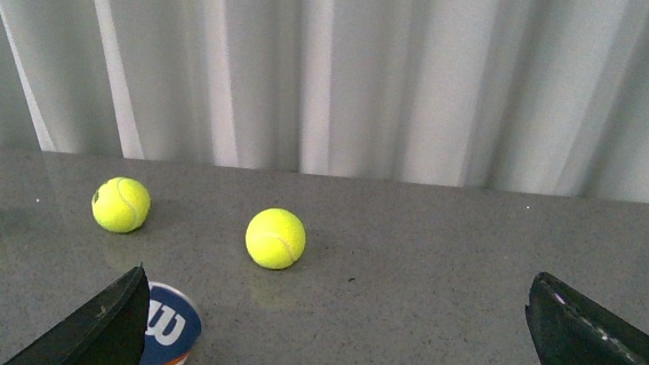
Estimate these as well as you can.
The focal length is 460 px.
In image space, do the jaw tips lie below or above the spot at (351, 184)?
below
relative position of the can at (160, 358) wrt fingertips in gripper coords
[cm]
11.8 cm to the left, 24.4 cm down, 17.3 cm forward
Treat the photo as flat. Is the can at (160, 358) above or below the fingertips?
below
